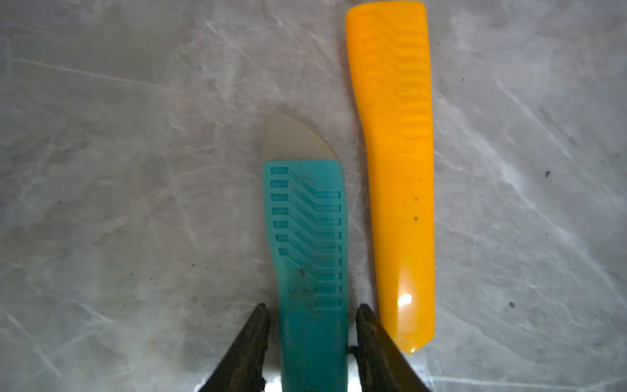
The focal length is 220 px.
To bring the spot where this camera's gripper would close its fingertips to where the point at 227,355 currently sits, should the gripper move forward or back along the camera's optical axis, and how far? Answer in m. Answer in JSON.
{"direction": "back", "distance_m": 0.028}

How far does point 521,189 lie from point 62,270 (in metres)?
0.214

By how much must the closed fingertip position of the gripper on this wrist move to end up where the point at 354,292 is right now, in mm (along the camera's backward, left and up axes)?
(-6, -19, 8)

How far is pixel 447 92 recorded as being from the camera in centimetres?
10.7

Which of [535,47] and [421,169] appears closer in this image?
[421,169]

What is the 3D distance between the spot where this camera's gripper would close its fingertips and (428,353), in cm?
5.8

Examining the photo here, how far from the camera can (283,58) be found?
103 mm

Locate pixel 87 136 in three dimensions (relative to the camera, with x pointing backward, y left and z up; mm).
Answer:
(-97, 99, 24)

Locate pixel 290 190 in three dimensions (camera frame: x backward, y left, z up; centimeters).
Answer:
(-8.7, 0.8, 0.1)

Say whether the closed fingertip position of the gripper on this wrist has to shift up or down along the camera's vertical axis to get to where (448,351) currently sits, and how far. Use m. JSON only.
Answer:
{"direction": "down", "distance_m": 0.019}

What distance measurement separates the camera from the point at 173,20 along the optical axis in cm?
10.1

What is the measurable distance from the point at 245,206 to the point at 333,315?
5.6 cm

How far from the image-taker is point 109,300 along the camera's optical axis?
95 millimetres

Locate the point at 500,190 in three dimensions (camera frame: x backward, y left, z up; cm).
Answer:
(-10.7, -9.2, 0.2)

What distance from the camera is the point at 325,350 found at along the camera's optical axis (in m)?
0.083

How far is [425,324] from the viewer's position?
0.312 feet

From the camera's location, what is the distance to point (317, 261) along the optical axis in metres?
0.085

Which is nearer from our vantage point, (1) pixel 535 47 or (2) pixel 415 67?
(2) pixel 415 67

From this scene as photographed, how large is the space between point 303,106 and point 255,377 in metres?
0.105

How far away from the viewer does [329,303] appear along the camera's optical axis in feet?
0.277

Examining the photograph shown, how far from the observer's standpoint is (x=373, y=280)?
0.101 metres

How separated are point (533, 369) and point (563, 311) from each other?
1.19 inches

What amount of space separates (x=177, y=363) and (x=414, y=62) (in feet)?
0.516

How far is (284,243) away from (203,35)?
0.317ft
